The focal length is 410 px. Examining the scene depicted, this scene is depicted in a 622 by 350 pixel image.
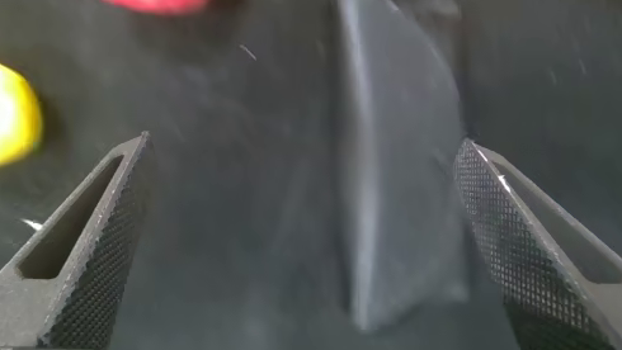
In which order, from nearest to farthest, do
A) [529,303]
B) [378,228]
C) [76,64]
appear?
[529,303] → [378,228] → [76,64]

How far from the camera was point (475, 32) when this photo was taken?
235 mm

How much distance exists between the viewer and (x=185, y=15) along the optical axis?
0.23 m

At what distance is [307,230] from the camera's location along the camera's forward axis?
0.24 m

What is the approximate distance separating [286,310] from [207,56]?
0.515 ft

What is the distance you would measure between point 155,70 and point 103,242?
0.552 feet

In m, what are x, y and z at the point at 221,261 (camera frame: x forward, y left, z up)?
(0.241, 0.053, -0.051)

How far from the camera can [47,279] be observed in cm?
7.8

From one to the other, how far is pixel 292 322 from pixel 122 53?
189mm

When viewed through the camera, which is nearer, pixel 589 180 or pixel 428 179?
pixel 428 179

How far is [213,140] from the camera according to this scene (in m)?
0.24

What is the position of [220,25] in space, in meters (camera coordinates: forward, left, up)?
(0.231, 0.052, 0.085)

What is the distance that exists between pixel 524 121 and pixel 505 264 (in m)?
0.16

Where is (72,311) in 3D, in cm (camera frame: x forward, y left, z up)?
(7.3, 4.4, -2.5)

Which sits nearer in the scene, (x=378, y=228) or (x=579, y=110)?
(x=378, y=228)

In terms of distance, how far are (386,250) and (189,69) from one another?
14.8cm

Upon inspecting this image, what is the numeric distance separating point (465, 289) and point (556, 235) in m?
0.17

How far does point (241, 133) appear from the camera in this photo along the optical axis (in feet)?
0.78

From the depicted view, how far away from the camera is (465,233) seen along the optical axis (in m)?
0.25

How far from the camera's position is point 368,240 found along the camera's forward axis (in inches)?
8.15

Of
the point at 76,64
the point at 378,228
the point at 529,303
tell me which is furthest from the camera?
the point at 76,64

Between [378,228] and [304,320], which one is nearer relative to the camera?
[378,228]

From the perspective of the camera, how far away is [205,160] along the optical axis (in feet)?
0.78
